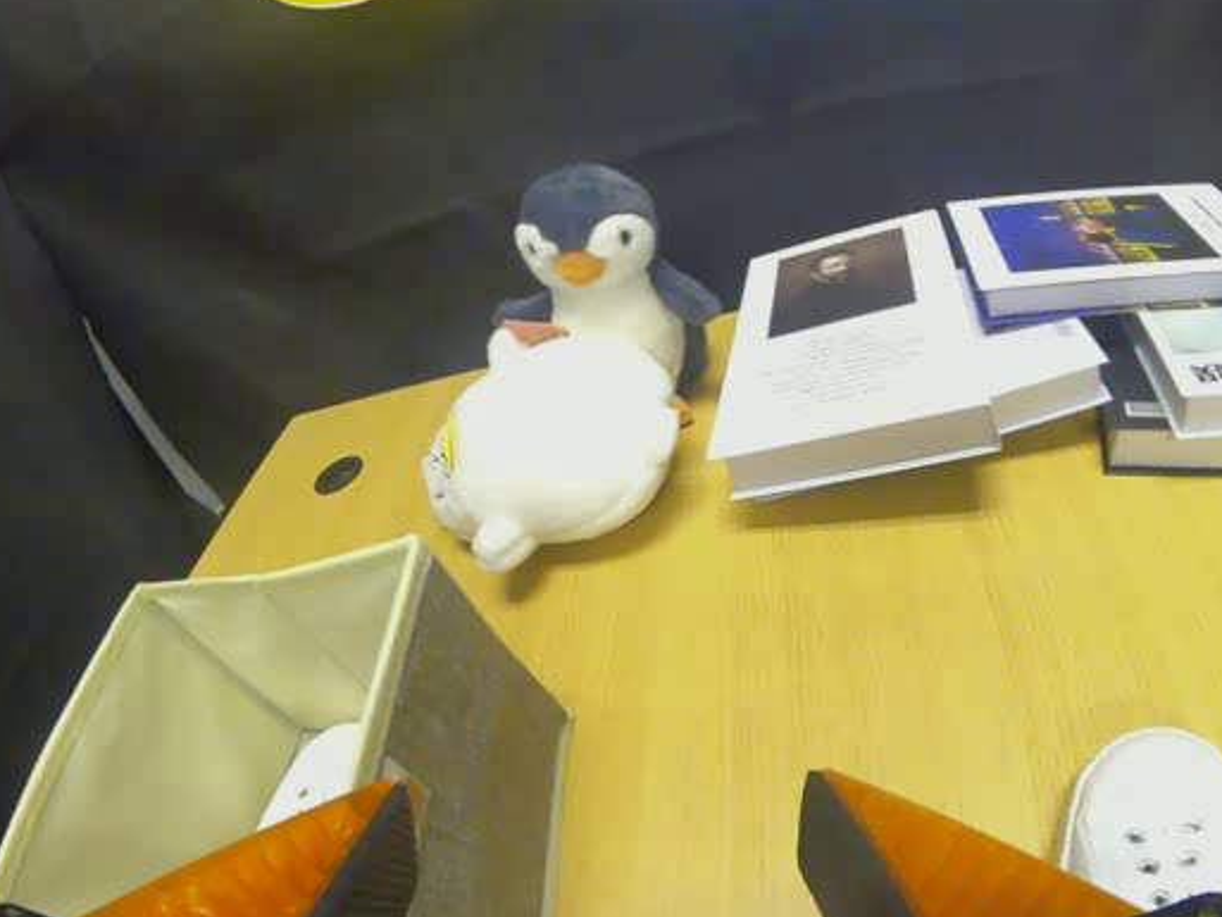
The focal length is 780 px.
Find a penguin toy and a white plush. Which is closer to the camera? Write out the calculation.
Penguin toy: at (618, 296), depth ≈ 55.6 cm
White plush: at (553, 444), depth ≈ 48.5 cm
Depths: 48.5 < 55.6
Answer: white plush
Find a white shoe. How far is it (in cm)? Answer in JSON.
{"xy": [1158, 844], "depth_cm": 21.4}
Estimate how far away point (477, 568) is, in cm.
54.6
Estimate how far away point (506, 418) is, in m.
0.496
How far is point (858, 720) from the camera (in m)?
0.350
